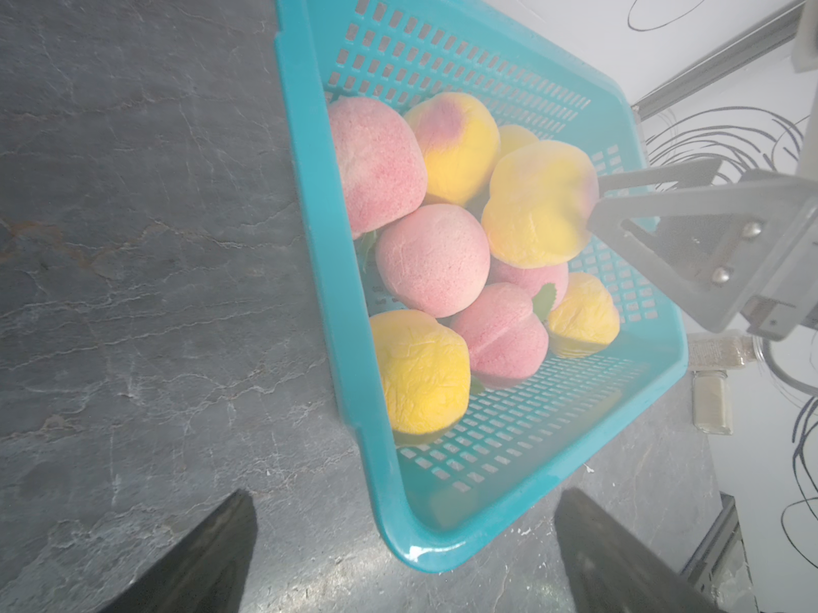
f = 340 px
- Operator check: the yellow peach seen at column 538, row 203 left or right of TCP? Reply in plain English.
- right
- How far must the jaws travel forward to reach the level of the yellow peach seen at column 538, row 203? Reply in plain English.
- Approximately 152 millimeters.
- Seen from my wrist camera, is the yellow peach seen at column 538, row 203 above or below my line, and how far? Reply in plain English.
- Go 47 millimeters up.
